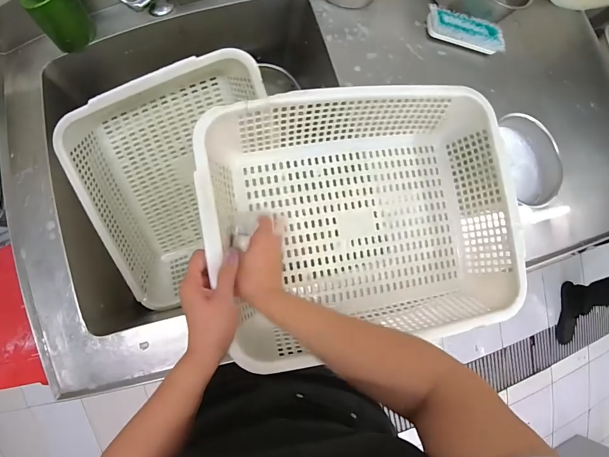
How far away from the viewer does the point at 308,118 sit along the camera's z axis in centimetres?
54.3

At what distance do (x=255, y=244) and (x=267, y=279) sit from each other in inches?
1.96

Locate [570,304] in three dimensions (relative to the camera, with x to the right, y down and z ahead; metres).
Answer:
(1.249, 0.313, 1.494)

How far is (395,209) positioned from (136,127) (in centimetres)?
49.1

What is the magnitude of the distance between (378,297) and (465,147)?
28.2 centimetres

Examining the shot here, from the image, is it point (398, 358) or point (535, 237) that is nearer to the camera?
point (398, 358)

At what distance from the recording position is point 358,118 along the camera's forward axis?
0.566 m

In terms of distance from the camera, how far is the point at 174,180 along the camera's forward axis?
74.8 centimetres

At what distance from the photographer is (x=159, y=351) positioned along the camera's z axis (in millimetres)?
557

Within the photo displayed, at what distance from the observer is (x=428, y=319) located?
0.521 m

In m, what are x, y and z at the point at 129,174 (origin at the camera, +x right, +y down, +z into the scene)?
(-0.343, -0.114, 0.716)

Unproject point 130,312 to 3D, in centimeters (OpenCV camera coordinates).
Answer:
(-36.4, 16.9, 74.7)

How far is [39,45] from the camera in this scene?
572 millimetres

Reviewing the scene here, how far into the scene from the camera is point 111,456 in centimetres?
34.3

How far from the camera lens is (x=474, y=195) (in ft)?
1.916

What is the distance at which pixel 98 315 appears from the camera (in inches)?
23.50

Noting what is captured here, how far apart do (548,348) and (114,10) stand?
2055 mm

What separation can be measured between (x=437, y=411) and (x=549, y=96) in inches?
28.87

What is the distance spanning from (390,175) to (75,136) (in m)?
0.532
